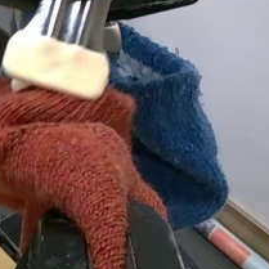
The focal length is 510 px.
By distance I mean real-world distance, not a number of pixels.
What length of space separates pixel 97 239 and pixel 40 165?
19 mm

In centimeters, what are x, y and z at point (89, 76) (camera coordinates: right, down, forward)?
(-1.0, -1.2, 10.5)

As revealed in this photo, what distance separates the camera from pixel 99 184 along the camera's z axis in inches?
3.10

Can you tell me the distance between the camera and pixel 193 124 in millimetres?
152

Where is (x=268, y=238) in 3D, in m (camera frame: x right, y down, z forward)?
(0.297, 0.236, 1.184)

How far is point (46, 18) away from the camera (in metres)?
0.105

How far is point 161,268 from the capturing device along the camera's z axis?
0.069 m

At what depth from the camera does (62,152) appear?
0.084 meters

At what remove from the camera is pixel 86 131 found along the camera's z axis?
0.089 meters

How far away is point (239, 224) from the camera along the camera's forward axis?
1.231 m

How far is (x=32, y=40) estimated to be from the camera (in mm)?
102

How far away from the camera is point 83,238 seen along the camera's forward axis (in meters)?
0.073

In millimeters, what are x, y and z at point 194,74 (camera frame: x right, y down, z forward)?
(17, -17, 151)
